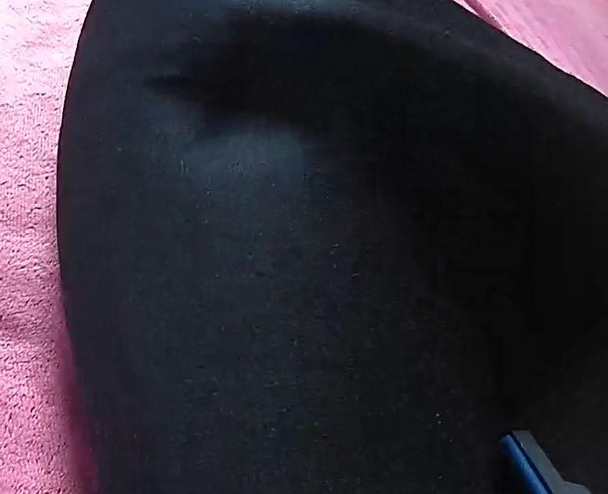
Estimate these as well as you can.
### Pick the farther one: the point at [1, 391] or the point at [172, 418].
point at [1, 391]

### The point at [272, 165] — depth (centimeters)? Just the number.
9.7

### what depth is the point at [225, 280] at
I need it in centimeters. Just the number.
8.4

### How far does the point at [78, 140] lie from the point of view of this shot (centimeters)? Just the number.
9.5

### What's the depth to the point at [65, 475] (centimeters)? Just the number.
9.8

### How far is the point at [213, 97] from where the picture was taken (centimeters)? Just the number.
9.8

